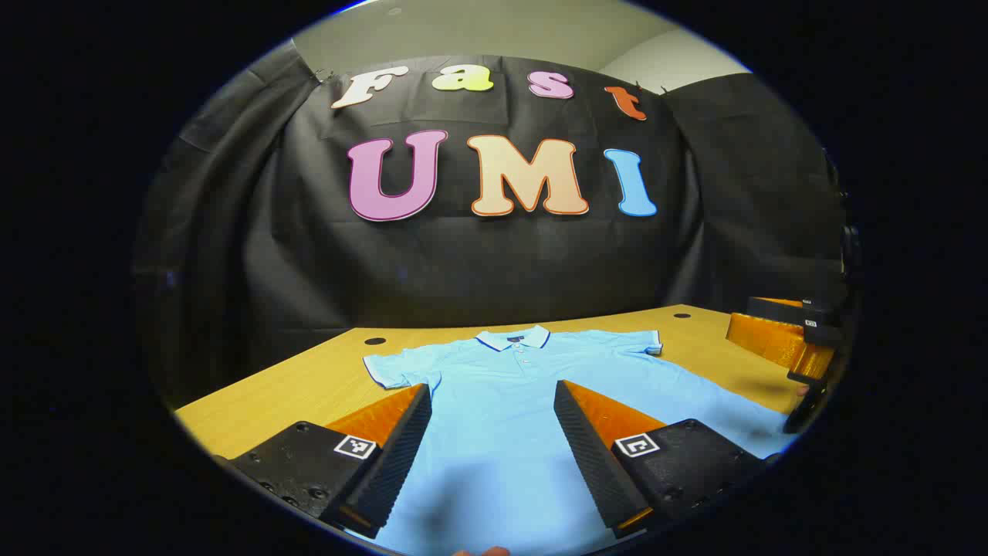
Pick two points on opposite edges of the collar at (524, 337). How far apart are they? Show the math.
True size ~ 13.9 cm
Opposite edges: (480, 342), (549, 335)
Size in the image = sqrt((549 - 480)**2 + (342 - 335)**2) = 69 px
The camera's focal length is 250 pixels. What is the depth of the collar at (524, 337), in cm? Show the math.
Depth = focal length * true size / size in the image = 250 * 13.9 / 69 = 50.4 cm
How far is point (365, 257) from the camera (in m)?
0.62
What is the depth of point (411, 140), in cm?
59.5
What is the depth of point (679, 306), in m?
0.59
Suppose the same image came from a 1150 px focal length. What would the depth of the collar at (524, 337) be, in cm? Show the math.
Depth = focal length * true size / size in the image = 1150 * 13.9 / 69 = 231.7 cm
